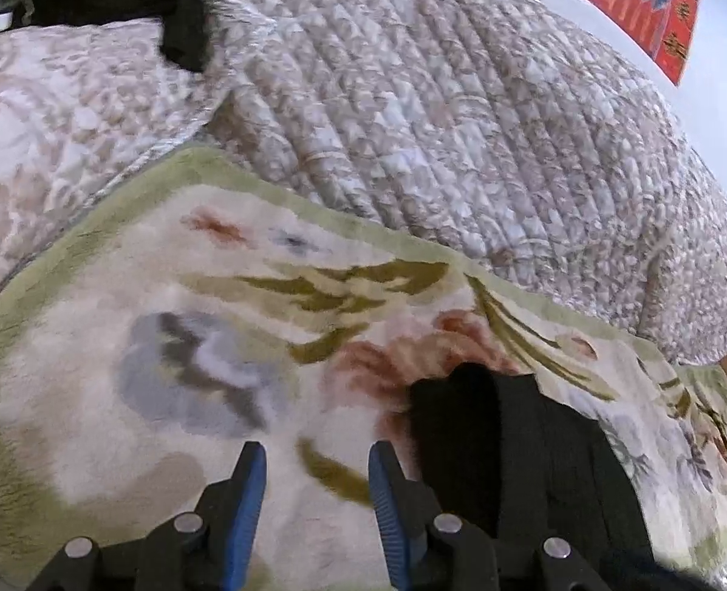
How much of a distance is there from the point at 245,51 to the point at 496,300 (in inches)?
17.47

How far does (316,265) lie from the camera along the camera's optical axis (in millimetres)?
336

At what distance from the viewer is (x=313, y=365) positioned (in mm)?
238

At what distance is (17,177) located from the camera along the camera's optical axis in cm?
15.1

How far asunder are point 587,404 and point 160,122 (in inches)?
22.27

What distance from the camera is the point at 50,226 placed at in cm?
19.5

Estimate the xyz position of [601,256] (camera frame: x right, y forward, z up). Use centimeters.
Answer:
(43.2, 57.6, 8.7)

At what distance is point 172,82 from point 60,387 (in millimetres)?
385

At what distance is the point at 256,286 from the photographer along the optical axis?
0.268 metres

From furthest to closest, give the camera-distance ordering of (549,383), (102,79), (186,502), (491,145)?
1. (491,145)
2. (549,383)
3. (102,79)
4. (186,502)

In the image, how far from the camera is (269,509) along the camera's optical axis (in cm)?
14.0

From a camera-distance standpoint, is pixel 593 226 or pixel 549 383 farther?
pixel 593 226

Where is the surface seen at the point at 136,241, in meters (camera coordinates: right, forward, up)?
(-0.160, 0.232, 0.045)

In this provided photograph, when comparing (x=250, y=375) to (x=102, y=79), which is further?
(x=102, y=79)

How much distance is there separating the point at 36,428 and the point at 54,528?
0.048m

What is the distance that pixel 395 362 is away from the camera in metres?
0.278

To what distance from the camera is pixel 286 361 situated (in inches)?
8.91
